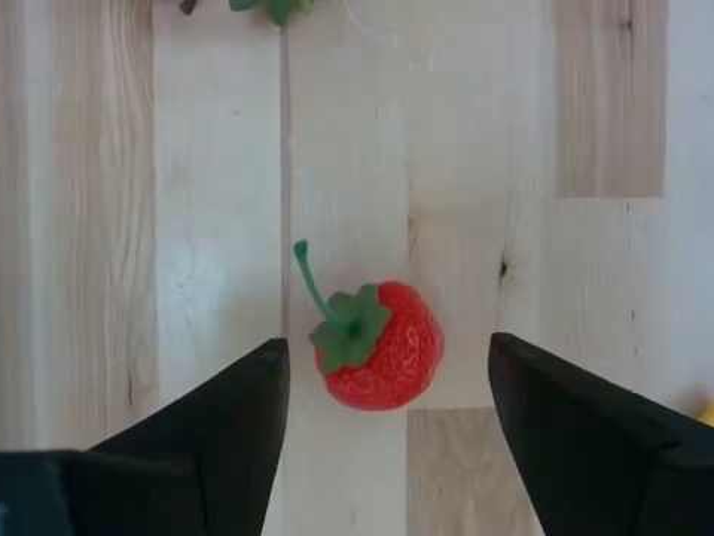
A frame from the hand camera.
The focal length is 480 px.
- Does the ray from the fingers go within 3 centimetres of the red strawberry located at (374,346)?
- yes
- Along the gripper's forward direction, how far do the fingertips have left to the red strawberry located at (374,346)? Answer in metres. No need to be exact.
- 0.03 metres
